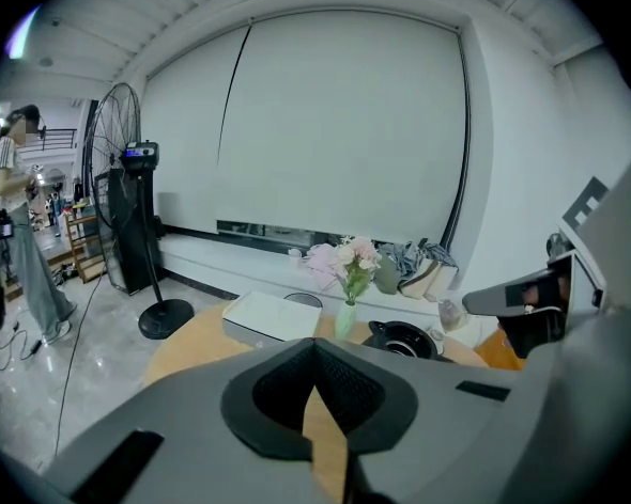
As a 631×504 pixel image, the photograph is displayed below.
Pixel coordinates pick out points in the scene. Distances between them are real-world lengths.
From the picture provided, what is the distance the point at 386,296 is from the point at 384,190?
0.658m

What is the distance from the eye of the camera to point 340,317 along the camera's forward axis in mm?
417

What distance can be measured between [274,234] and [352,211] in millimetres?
720

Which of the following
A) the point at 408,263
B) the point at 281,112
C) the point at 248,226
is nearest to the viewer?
the point at 408,263

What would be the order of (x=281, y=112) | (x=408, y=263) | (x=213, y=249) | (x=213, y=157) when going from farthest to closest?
(x=213, y=249) > (x=213, y=157) > (x=281, y=112) > (x=408, y=263)

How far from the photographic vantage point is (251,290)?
1.625 feet

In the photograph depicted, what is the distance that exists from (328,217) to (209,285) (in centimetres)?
112.8

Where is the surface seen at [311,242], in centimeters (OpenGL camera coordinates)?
(-2.9, 7.0, -123.5)

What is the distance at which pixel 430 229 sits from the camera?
0.968 m

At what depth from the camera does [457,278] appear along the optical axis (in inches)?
32.12

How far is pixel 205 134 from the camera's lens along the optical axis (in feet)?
3.299

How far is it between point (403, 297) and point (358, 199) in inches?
26.48

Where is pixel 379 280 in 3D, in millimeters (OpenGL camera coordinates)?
(385, -169, -927)

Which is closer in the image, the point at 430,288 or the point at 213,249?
the point at 430,288

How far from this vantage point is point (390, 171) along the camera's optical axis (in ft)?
2.976

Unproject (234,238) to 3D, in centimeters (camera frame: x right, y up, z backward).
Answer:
(-74.5, 12.9, -140.1)

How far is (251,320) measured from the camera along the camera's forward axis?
14.86 inches

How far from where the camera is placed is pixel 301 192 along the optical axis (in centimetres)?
104.0

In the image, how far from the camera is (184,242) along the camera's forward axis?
4.319 feet

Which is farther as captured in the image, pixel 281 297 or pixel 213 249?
pixel 213 249

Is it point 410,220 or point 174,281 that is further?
point 174,281

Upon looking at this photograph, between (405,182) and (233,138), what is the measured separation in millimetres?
1237

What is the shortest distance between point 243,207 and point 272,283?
1.994 feet
